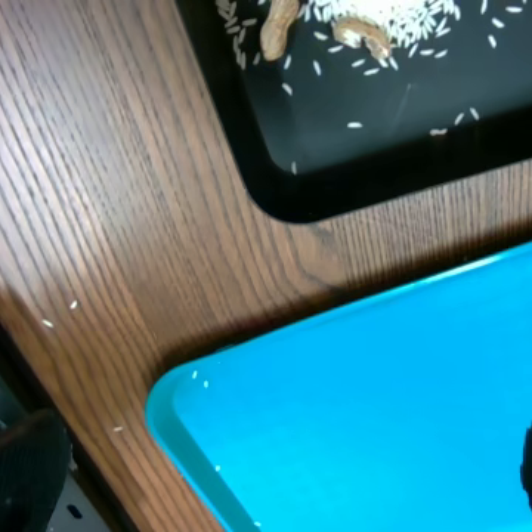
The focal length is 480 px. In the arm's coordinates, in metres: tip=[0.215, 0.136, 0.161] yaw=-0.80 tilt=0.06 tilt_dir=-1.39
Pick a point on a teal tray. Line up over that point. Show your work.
Teal tray: at (340, 427)
Spot straight below the gripper: (281, 182)
Gap right in the image ≈ 0.040 m
Gap up in the image ≈ -0.178 m
Image right, in the arm's axes = (cos(yaw), sin(yaw)) = (cos(-0.80), sin(-0.80)) = (0.697, -0.717)
Image up, in the arm's axes = (-sin(yaw), cos(yaw)) = (0.717, 0.697)
Move = gap right × image right + gap up × image up = 0.040 × (0.697, -0.717) + (-0.178) × (0.717, 0.697) = (-0.100, -0.153) m
Target = tip + move = (0.215, 0.136) + (-0.100, -0.153) = (0.115, -0.017) m
Length of the move = √((-0.100)² + (-0.153)²) = 0.183 m
Lined up to begin with (within 0.02 m)? 0.183 ≥ 0.02, so no
